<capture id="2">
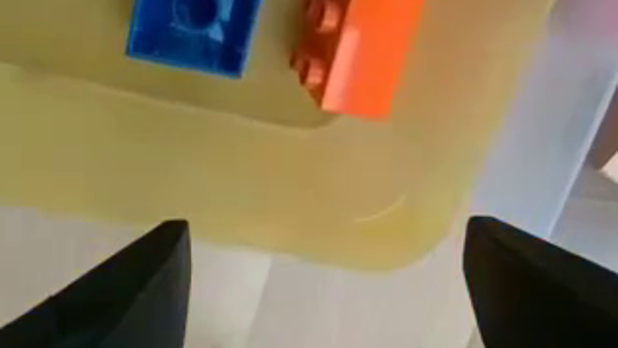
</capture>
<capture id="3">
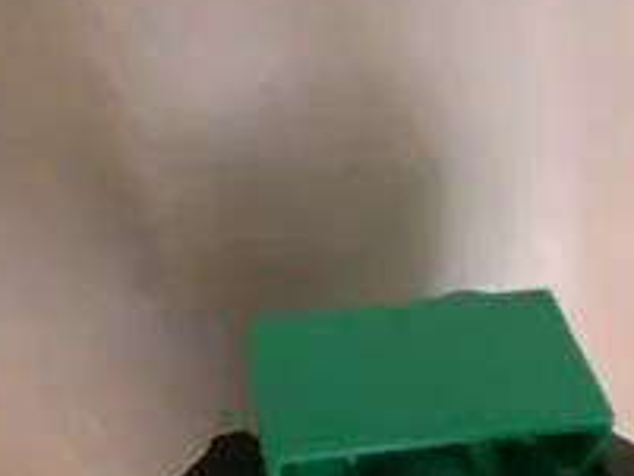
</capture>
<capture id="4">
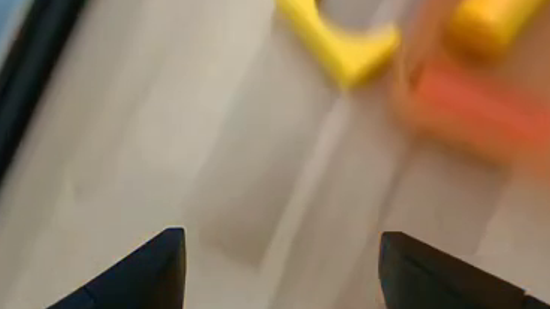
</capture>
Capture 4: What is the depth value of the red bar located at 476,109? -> 225 mm
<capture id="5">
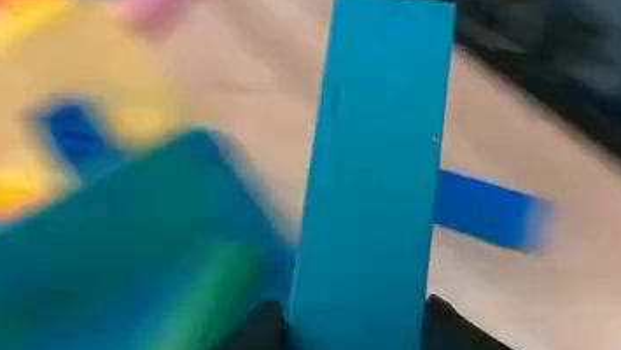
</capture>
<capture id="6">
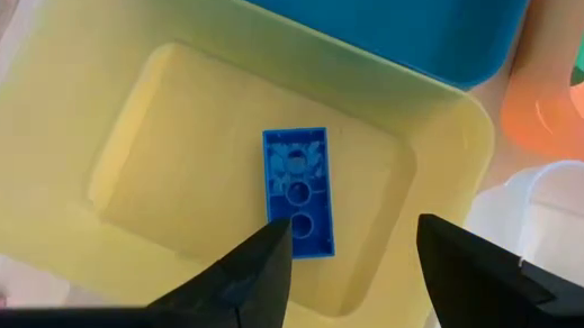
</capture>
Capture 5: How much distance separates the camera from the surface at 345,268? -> 95 mm
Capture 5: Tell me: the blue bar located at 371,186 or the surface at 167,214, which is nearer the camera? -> the blue bar located at 371,186
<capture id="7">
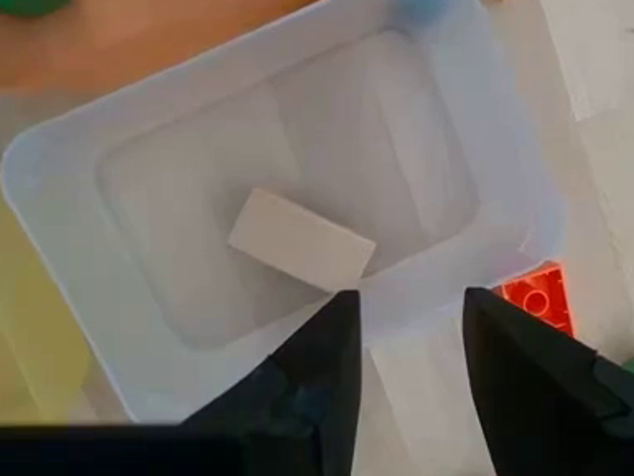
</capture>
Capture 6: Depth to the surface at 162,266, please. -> 201 mm
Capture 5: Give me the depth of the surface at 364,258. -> 96 mm
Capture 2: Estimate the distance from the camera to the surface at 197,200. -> 212 mm
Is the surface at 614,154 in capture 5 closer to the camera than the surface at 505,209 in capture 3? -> no
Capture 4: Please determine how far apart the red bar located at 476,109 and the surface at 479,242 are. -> 68 mm
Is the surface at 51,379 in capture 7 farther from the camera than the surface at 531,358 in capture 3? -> yes
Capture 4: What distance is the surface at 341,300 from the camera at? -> 247 mm
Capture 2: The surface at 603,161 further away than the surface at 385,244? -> no
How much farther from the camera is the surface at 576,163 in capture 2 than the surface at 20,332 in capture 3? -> 42 mm
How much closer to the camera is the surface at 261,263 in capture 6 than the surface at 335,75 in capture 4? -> 170 mm
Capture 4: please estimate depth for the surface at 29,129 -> 259 mm
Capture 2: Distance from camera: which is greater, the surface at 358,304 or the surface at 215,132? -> the surface at 358,304
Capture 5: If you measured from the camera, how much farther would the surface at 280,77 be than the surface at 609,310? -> 122 mm
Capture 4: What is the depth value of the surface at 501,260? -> 247 mm
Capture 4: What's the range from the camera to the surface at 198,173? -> 254 mm
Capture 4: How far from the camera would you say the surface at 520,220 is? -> 249 mm
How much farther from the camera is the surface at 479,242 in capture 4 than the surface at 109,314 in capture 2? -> 178 mm
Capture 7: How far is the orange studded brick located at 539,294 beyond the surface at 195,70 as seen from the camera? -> 38 mm
